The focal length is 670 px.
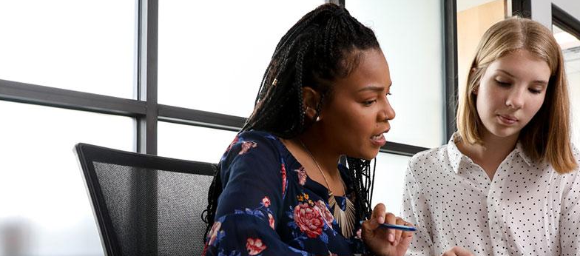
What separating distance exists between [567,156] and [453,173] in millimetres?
247

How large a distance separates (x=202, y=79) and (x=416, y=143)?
130cm

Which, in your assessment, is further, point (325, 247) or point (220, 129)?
point (220, 129)

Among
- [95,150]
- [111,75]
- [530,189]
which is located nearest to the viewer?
[95,150]

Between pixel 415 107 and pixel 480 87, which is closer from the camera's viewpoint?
pixel 480 87

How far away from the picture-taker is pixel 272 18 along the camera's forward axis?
2.41 meters

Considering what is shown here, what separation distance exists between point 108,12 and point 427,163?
3.25 ft

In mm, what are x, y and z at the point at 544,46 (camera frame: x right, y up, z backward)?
(560, 178, -1476)

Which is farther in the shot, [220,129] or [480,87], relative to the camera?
[220,129]

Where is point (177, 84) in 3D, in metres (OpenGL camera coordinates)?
(-0.34, 0.13, -2.04)

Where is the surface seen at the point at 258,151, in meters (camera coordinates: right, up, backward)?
(-0.05, -0.03, -1.00)

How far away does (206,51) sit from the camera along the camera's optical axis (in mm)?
2146

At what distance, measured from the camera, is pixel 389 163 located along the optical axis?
9.45ft

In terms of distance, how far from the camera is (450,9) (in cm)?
332

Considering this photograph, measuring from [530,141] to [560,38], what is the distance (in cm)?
357

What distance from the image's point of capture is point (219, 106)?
2154 mm

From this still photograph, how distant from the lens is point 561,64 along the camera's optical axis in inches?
59.4

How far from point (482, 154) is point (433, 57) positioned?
5.88ft

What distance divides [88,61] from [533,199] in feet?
3.92

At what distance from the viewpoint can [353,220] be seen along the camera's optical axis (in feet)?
3.96

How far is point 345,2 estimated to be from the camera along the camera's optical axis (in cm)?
269

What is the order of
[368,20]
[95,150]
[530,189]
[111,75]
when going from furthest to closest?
[368,20]
[111,75]
[530,189]
[95,150]

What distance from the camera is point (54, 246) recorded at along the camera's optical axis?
1680mm
